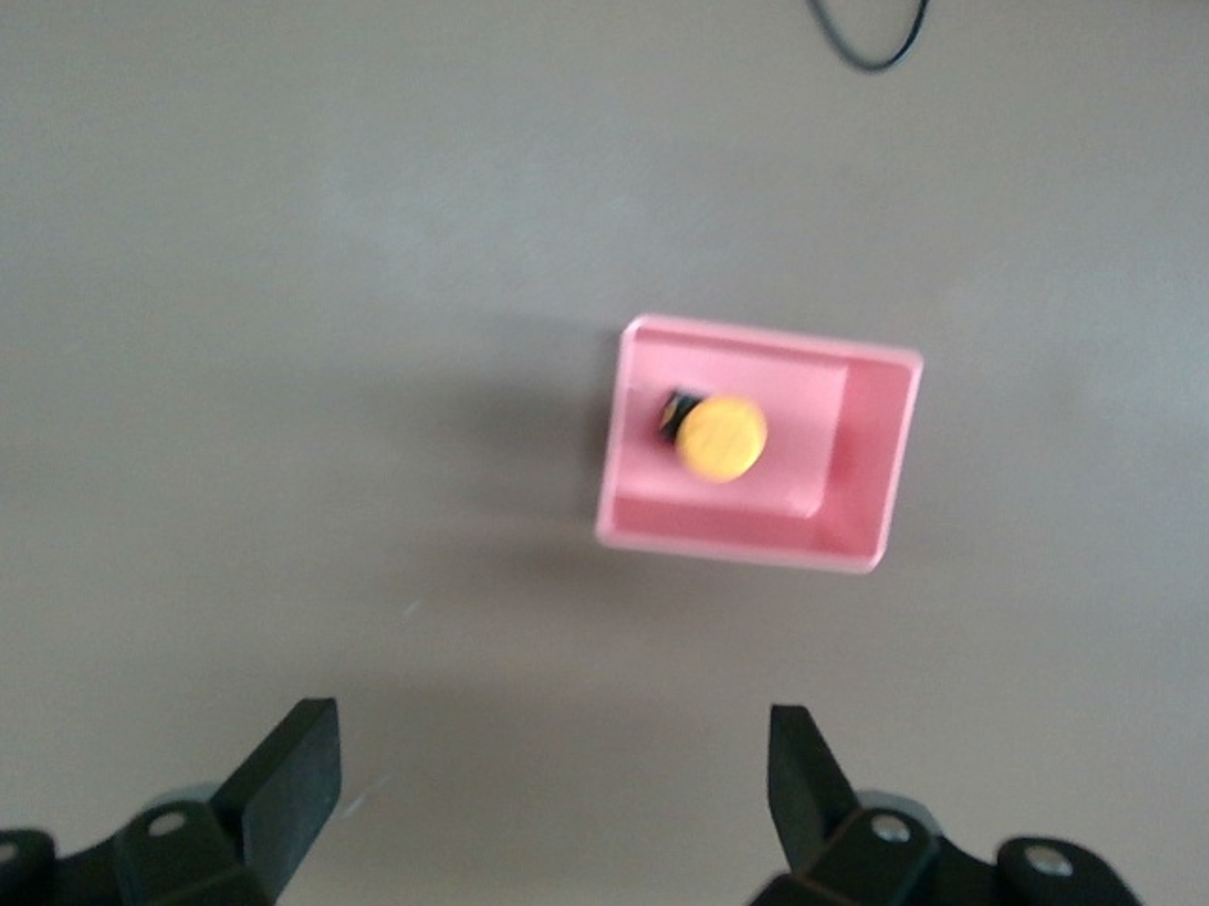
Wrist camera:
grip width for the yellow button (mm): 38
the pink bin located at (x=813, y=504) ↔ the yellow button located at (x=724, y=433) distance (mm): 123
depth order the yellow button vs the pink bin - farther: pink bin
